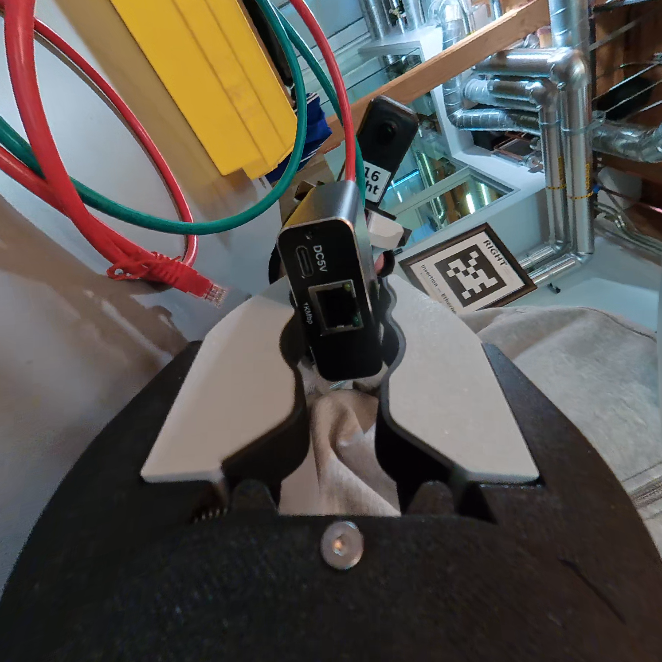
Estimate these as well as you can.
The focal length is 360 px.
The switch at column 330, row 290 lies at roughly 105 mm from the camera.
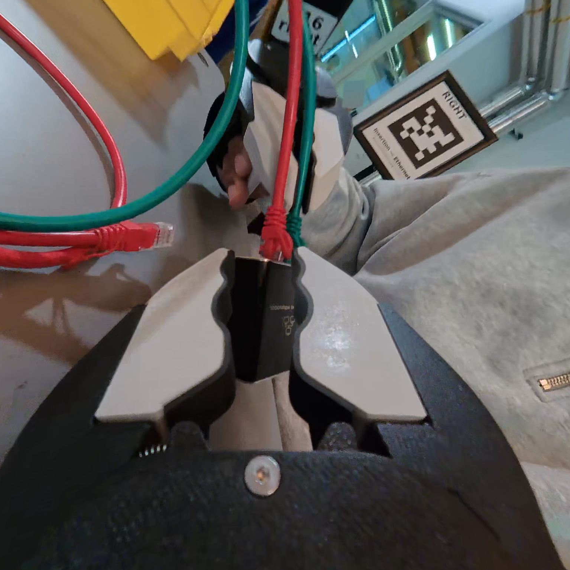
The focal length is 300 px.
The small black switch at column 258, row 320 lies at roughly 135 mm from the camera.
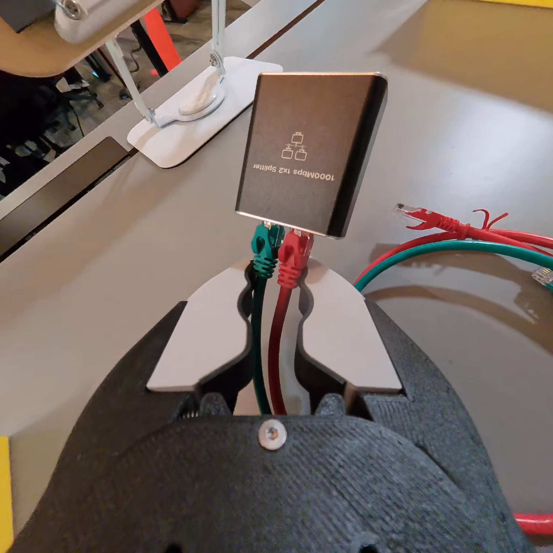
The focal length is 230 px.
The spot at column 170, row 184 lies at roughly 287 mm from the camera.
